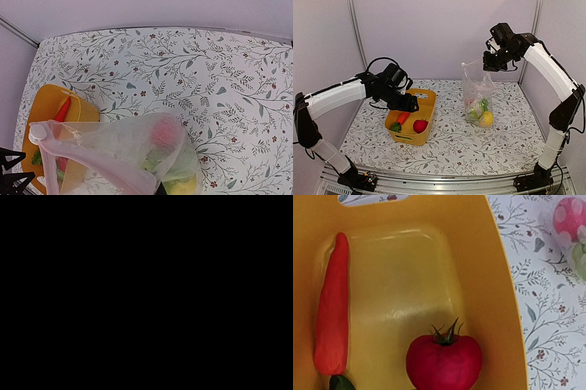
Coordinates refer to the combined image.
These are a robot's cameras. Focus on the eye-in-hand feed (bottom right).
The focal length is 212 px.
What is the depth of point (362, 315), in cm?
24.8
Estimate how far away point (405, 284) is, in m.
0.263
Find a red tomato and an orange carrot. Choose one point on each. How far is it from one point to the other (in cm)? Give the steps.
Red tomato: pixel (444, 366), depth ~ 19.2 cm
Orange carrot: pixel (333, 305), depth ~ 21.1 cm
Difference in the image plane ~ 13.5 cm
Depth difference = 21.1 - 19.2 = 1.9 cm
Total distance = sqrt(difference in the image plane**2 + depth difference**2) = sqrt(13.5**2 + 1.9**2) = 13.6 cm
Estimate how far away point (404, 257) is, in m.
0.265
